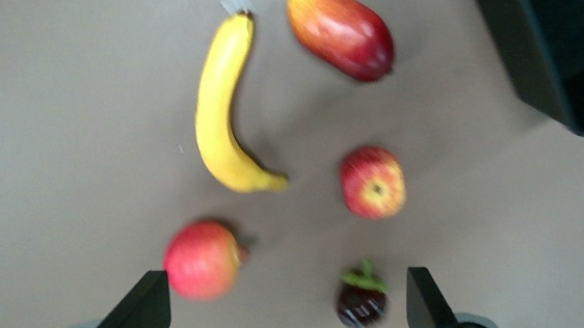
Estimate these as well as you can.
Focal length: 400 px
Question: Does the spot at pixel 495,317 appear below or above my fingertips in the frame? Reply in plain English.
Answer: The spot at pixel 495,317 appears below the fingertips in the frame.

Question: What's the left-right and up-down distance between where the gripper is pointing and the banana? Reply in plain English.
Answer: In the plane normal to the approach direction, the tool must move to align with the banana by 8.0 cm left and 0.7 cm up.

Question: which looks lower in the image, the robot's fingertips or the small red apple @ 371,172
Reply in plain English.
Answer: In the image, the robot's fingertips appear lower than the small red apple @ 371,172.

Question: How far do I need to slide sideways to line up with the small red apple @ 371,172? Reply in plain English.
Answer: Compared with the fingertips, the small red apple @ 371,172 sits off to the side by 6.4 cm right.

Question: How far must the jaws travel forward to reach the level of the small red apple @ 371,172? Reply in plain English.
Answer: Counting only the direction the gripper points, the small red apple @ 371,172 is ahead of the jaw tips by 23.4 cm.

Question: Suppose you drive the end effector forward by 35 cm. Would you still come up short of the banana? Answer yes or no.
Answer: No.

